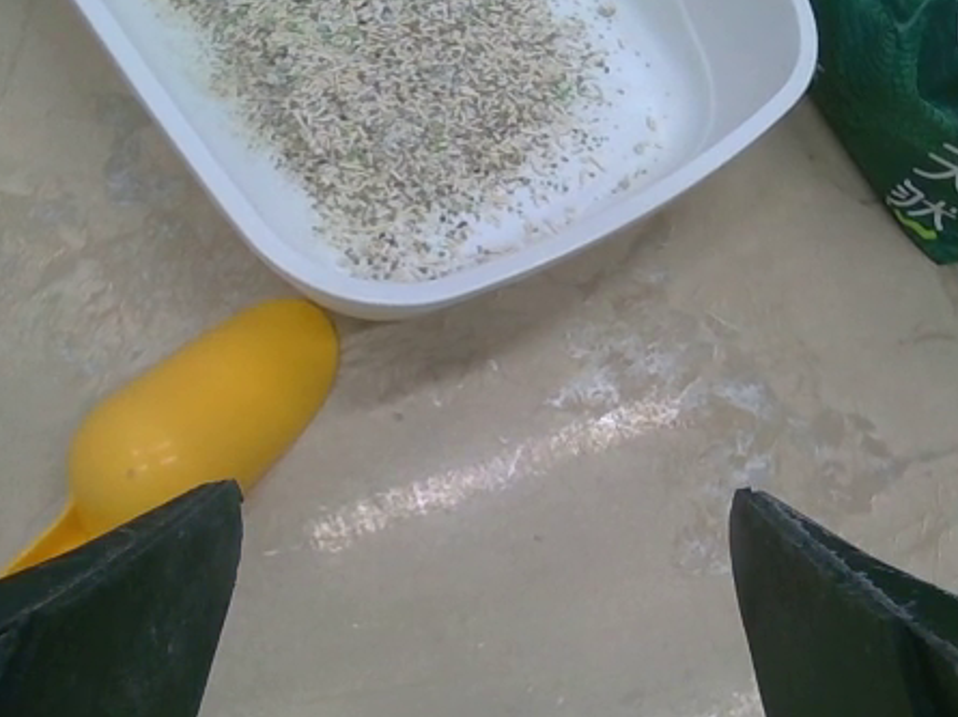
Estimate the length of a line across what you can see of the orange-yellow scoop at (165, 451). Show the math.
Real size ≈ 12.2 cm
Opposite edges: (54, 524), (337, 338)
Apparent size = √((337 − 54)² + (524 − 338)²) = 339 px
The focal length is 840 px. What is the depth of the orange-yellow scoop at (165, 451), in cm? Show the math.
Distance = focal length × real size ÷ apparent size = 840 × 12.2 ÷ 339 = 30.2 cm
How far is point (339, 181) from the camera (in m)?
0.373
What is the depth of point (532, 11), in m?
0.430
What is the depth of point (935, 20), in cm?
35.7
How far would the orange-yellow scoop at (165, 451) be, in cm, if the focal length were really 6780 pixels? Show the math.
Distance = focal length × real size ÷ apparent size = 6780 × 12.2 ÷ 339 = 244.0 cm
